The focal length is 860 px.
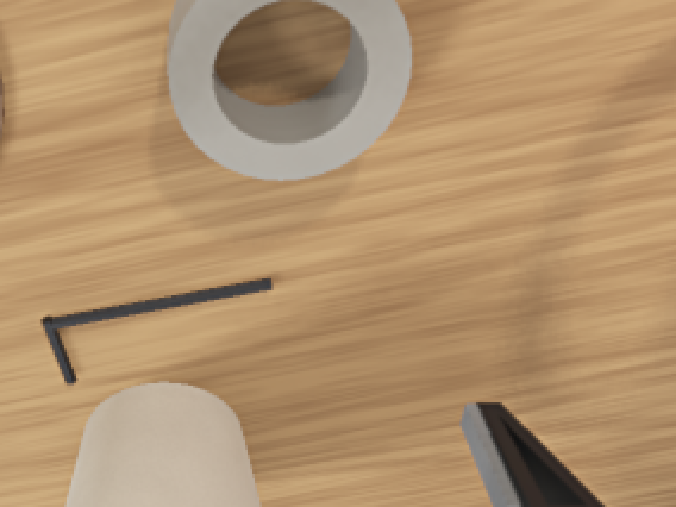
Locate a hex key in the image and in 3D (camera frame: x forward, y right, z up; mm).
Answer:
(136,308), at (226, -54, -15)

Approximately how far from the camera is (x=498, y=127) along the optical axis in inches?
8.50

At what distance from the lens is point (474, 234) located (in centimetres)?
23.3

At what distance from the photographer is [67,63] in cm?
18.6

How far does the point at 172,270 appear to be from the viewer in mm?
224

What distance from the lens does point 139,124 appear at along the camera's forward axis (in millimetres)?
198
